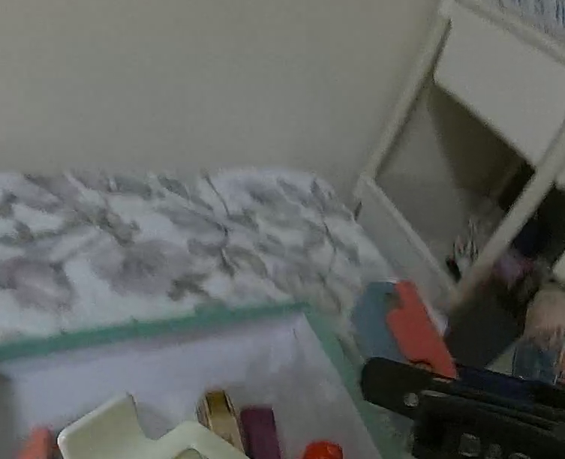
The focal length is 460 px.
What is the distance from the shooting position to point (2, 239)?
29.1cm

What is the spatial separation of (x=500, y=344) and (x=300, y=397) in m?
0.159

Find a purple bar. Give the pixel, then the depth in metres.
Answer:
(260, 439), 0.237 metres

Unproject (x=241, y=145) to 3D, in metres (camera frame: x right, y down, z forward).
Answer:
(-0.039, -0.088, 0.482)

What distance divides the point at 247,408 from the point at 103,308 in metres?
0.113

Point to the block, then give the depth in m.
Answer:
(407, 326), 0.199 m

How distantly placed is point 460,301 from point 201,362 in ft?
0.969

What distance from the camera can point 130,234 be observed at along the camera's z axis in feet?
1.121

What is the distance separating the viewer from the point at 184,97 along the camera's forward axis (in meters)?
0.419

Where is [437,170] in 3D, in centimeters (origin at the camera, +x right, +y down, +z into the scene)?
(23.4, -9.7, 66.9)

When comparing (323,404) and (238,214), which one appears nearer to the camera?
(323,404)

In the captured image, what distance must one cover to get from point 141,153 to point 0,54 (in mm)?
164

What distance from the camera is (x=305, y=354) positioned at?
1.019ft

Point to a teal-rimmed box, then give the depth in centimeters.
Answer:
(328, 349), 29.8 centimeters

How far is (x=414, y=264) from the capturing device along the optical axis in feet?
1.675

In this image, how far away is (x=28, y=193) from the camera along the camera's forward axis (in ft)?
1.106

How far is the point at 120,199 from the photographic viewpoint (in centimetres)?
37.2

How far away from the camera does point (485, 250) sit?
16.97 inches

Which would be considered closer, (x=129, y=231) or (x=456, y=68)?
(x=129, y=231)

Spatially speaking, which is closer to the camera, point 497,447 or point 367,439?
point 497,447
